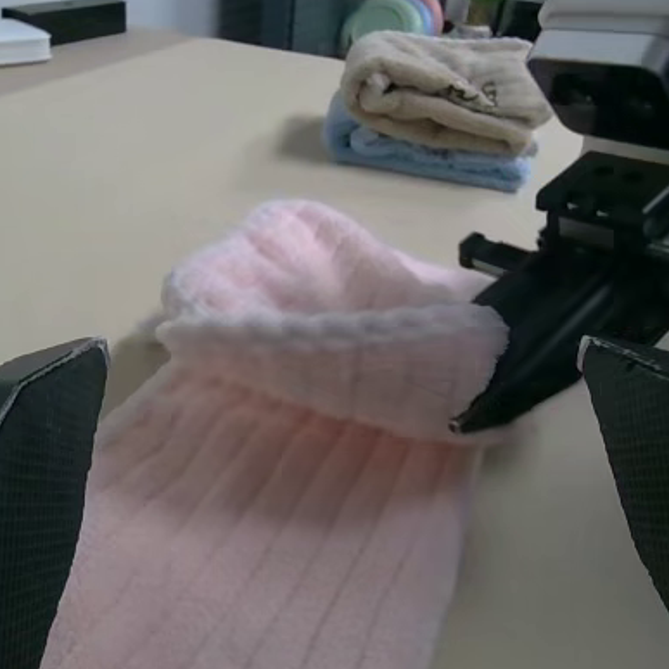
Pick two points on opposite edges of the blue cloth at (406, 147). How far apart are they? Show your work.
Actual size ≈ 15.2 cm
Edge pixels: (326, 125), (526, 180)
Apparent size = √((526 - 326)² + (180 - 125)²) = 207 px
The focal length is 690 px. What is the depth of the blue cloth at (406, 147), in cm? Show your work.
Distance = focal length · actual size / apparent size = 690 · 15.2 / 207 = 50.7 cm
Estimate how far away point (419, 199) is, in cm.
46.6
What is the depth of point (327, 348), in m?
0.186
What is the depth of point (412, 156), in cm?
50.6
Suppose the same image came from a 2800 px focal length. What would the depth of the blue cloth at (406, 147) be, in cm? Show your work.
Distance = focal length · actual size / apparent size = 2800 · 15.2 / 207 = 205.6 cm
